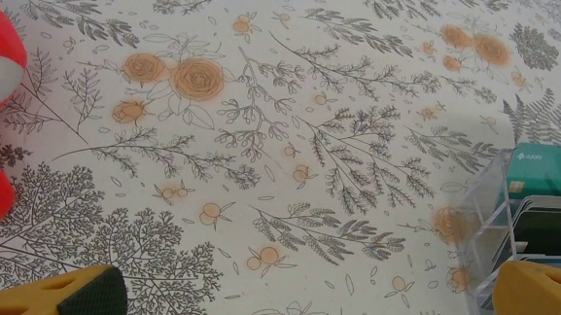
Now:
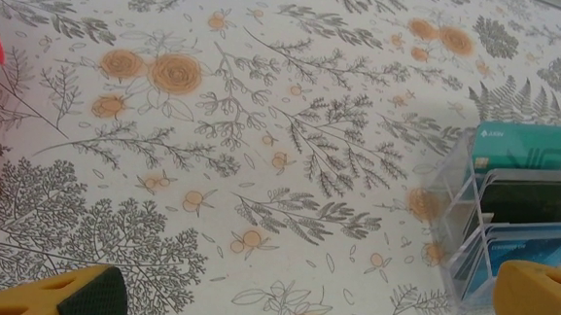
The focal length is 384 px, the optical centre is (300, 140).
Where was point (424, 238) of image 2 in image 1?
[450, 262]
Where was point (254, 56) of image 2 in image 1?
[278, 63]
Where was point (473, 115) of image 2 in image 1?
[506, 130]
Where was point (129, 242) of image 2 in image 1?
[144, 254]
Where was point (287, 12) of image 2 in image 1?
[314, 16]
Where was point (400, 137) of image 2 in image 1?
[428, 152]
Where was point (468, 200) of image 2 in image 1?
[500, 226]
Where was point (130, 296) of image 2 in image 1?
[143, 310]
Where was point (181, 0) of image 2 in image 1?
[206, 2]
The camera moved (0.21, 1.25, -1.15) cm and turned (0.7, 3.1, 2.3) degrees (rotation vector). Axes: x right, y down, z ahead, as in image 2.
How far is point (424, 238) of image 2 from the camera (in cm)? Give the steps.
Same point in image 1: (450, 262)
Lens distortion: small
With the camera's turn undone = (450, 262) rotated by (-0.7, -3.1, -2.3) degrees = (432, 259)
Disparity in y = 259 - 238 = 21 px
Pixels from centre = 259 - 140 = 119 px
Depth = (focal length * move down - pixels from centre * move ahead) / disparity = (384 * 1.25 - 119 * (-1.15)) / 21 = (480 - (-136.85)) / 21 = 616.85 / 21 = 29.4 cm
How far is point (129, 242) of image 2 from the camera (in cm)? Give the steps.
Same point in image 1: (144, 254)
Lens distortion: small
With the camera's turn undone = (144, 254) rotated by (-0.7, -3.1, -2.3) degrees = (124, 269)
Disparity in y = 269 - 242 = 27 px
Pixels from centre = 269 - 140 = 129 px
Depth = (focal length * move down - pixels from centre * move ahead) / disparity = (384 * 1.25 - 129 * (-1.15)) / 27 = (480 - (-148.35)) / 27 = 628.35 / 27 = 23.3 cm
